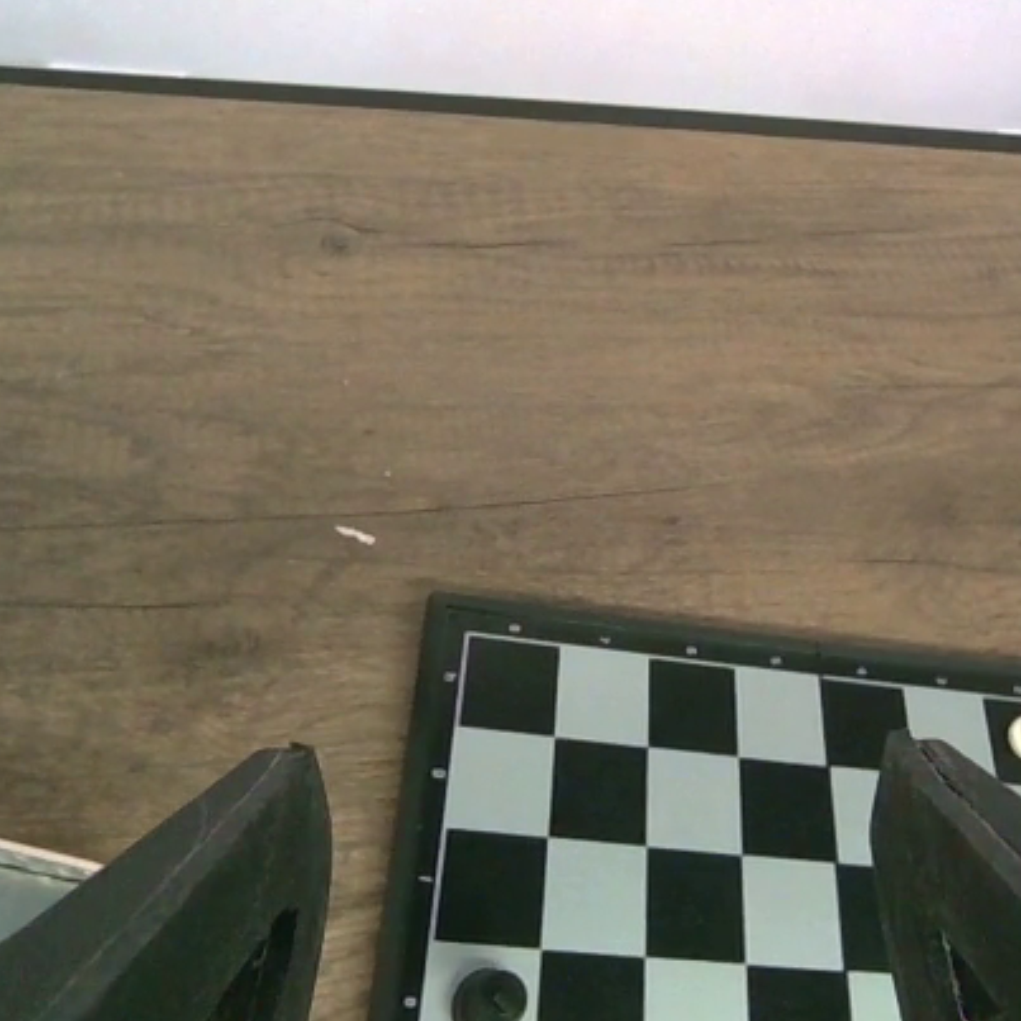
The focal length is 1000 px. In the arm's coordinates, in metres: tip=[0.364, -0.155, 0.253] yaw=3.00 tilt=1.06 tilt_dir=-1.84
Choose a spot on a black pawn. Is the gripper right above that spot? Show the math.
Black pawn: at (490, 1001)
Where the gripper would land: (428, 1019)
Error right in the picture ≈ 0.017 m
Error up in the picture ≈ 0.004 m
Picture right, in the arm's axes = (cos(yaw), sin(yaw)) = (cos(3.00), sin(3.00)) = (-0.990, 0.141)
Picture up, in the arm's axes = (-sin(yaw), cos(yaw)) = (-0.141, -0.990)
Move = error right × picture right + error up × picture up = 0.017 × (-0.990, 0.141) + 0.004 × (-0.141, -0.990) = (-0.017, -0.002) m
Target = tip + move = (0.364, -0.155) + (-0.017, -0.002) = (0.347, -0.157) m
Length of the move = √((-0.017)² + (-0.002)²) = 0.017 m
Lined up (within 0.02 m)? 0.017 < 0.02, so yes
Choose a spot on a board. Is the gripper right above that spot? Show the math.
Board: at (642, 794)
Where the gripper would land: (428, 1019)
Error right in the picture ≈ 0.063 m
Error up in the picture ≈ 0.064 m
Picture right, in the arm's axes = (cos(yaw), sin(yaw)) = (cos(3.00), sin(3.00)) = (-0.990, 0.141)
Picture up, in the arm's axes = (-sin(yaw), cos(yaw)) = (-0.141, -0.990)
Move = error right × picture right + error up × picture up = 0.063 × (-0.990, 0.141) + 0.064 × (-0.141, -0.990) = (-0.071, -0.054) m
Target = tip + move = (0.364, -0.155) + (-0.071, -0.054) = (0.293, -0.209) m
Length of the move = √((-0.071)² + (-0.054)²) = 0.089 m
Lined up (within 0.02 m)? 0.089 ≥ 0.02, so no
